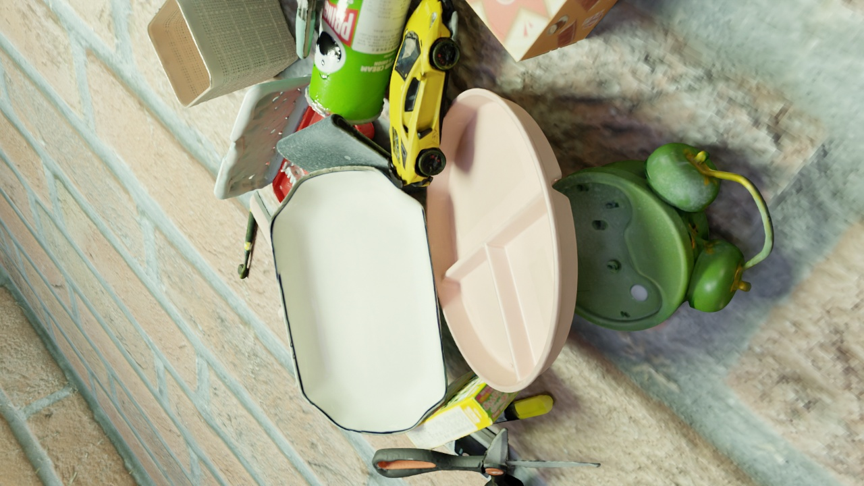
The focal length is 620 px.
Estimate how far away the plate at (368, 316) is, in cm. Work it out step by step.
Opposite edges: (341, 166), (382, 433)
Actual size across the line of sight ~ 26.2 cm
Apparent size = sqrt((382 - 341)**2 + (433 - 166)**2) = 270 px
Depth = focal length * actual size / apparent size = 620 * 26.2 / 270 = 60.2 cm
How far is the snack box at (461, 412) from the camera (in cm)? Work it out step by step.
Opposite edges: (406, 435), (516, 393)
Actual size across the line of sight ~ 11.4 cm
Apparent size = sqrt((516 - 406)**2 + (435 - 393)**2) = 118 px
Depth = focal length * actual size / apparent size = 620 * 11.4 / 118 = 59.9 cm
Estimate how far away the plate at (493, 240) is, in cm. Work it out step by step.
Opposite edges: (477, 89), (523, 389)
Actual size across the line of sight ~ 23.5 cm
Apparent size = sqrt((523 - 477)**2 + (389 - 89)**2) = 304 px
Depth = focal length * actual size / apparent size = 620 * 23.5 / 304 = 47.9 cm
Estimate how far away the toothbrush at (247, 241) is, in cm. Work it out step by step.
Opposite edges: (253, 215), (240, 279)
Actual size across the line of sight ~ 9.3 cm
Apparent size = sqrt((253 - 240)**2 + (279 - 215)**2) = 65 px
Depth = focal length * actual size / apparent size = 620 * 9.3 / 65 = 88.7 cm
